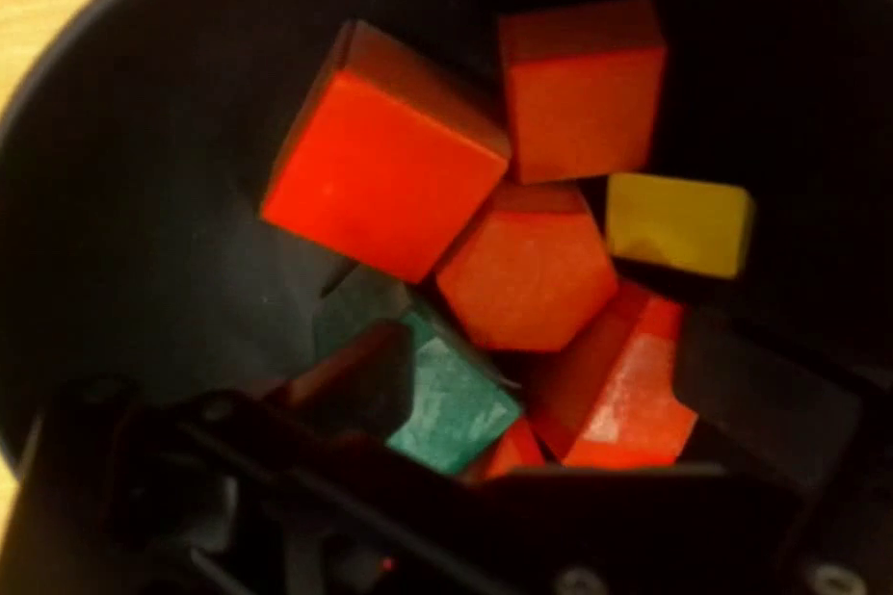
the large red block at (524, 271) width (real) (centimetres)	4
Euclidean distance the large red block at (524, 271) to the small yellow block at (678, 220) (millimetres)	34
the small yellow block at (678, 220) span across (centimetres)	2
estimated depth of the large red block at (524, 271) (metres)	0.16
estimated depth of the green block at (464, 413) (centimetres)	16
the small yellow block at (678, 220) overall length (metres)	0.03
